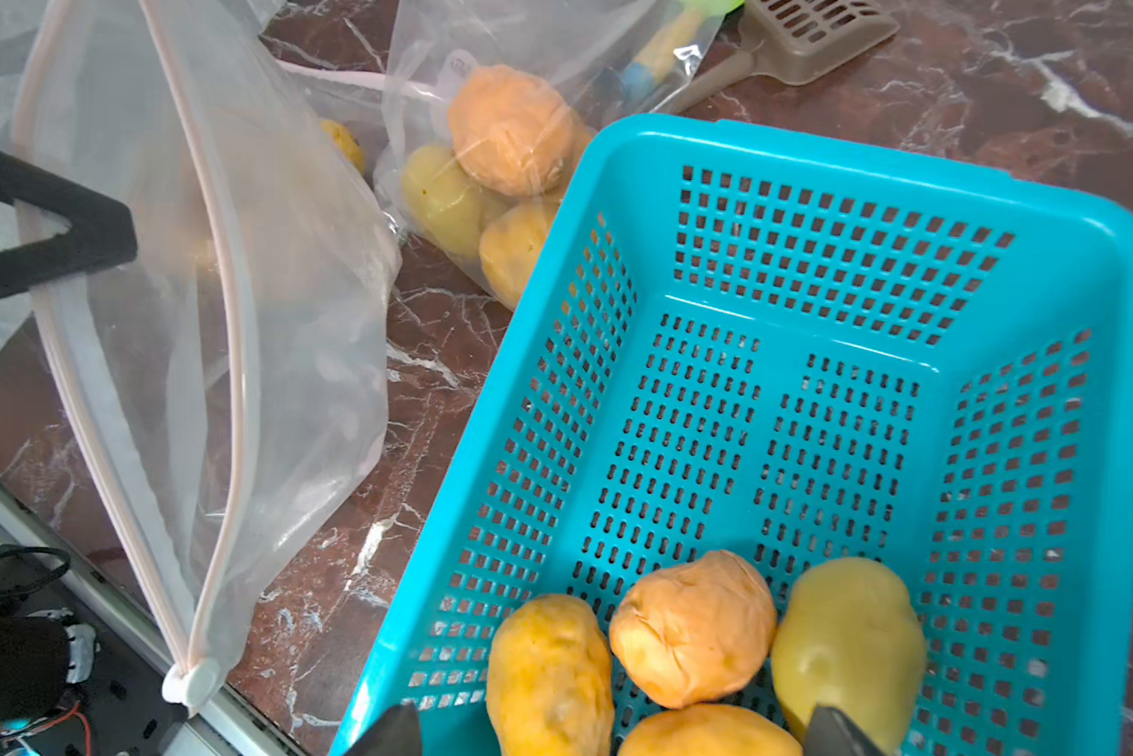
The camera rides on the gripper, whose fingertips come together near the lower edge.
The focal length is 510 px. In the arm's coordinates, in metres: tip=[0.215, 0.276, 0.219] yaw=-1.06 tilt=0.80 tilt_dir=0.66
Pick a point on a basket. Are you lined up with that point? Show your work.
Basket: pixel (840, 205)
Going straight down, the gripper lands at: (658, 665)
Gap right in the picture ~ 0.101 m
Gap up in the picture ~ 0.209 m
Picture right, in the arm's axes = (cos(yaw), sin(yaw)) = (cos(-1.06), sin(-1.06)) = (0.489, -0.872)
Picture up, in the arm's axes = (-sin(yaw), cos(yaw)) = (0.872, 0.489)
Move = gap right * picture right + gap up * picture up = 0.101 * (0.489, -0.872) + 0.209 * (0.872, 0.489) = (0.232, 0.014) m
Target = tip + move = (0.215, 0.276) + (0.232, 0.014) = (0.447, 0.290) m
Length of the move = sqrt(0.232**2 + 0.014**2) = 0.232 m
Lined up (within 0.02 m)? 0.232 >= 0.02, so no
